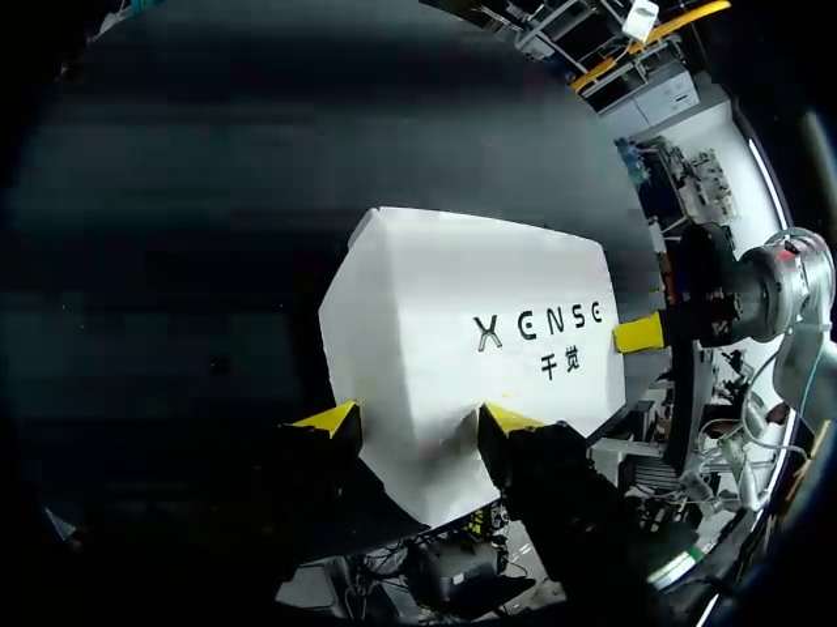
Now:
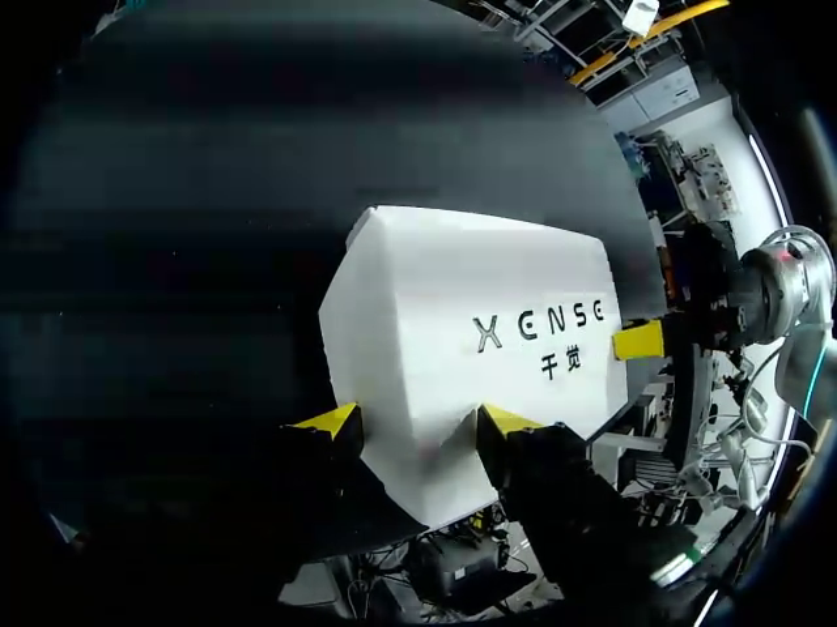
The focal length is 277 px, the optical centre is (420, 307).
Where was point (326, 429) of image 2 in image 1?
[324, 427]
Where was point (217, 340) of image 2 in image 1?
[217, 337]
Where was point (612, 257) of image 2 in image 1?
[611, 260]
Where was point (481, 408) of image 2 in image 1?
[483, 407]
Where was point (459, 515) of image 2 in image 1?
[461, 515]
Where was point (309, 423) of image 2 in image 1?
[307, 422]
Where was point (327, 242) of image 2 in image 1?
[328, 242]
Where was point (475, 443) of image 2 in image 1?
[476, 442]
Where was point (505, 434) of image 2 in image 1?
[507, 433]
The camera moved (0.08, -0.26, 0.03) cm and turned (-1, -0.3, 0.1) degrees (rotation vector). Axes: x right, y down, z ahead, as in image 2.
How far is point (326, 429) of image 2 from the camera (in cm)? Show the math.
Same point in image 1: (324, 427)
Lens distortion: too large to triangulate
Estimated depth ≈ 8.6 cm
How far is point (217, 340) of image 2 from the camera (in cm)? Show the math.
Same point in image 1: (217, 337)
Lens distortion: too large to triangulate
Estimated depth ≈ 10.2 cm
